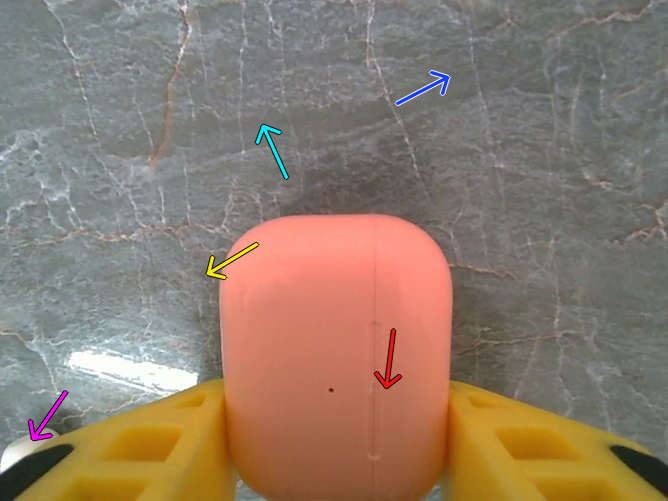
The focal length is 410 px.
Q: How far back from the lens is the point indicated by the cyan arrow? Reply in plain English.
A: In this image, the depth of the point indicated by the cyan arrow is roughly 87 mm.
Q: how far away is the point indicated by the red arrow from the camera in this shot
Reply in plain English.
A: The distance from the camera to the point indicated by the red arrow comes out to 73 mm.
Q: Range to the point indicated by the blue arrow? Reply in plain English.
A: The depth at the point indicated by the blue arrow is 83 mm.
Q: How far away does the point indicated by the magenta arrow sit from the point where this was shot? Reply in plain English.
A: The camera is separated from the point indicated by the magenta arrow by 95 mm.
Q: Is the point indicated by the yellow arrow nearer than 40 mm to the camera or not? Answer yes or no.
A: no
